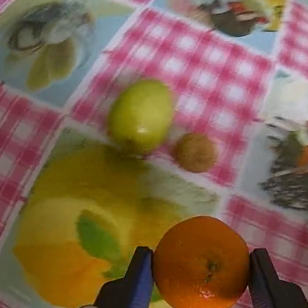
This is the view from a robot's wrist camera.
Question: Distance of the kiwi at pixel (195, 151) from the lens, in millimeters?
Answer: roughly 183 millimeters

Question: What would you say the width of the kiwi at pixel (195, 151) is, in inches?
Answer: roughly 1.0 inches

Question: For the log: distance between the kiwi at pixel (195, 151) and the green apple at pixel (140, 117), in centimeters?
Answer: roughly 3.8 centimeters

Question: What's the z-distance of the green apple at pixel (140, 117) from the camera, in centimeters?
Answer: roughly 16.7 centimeters

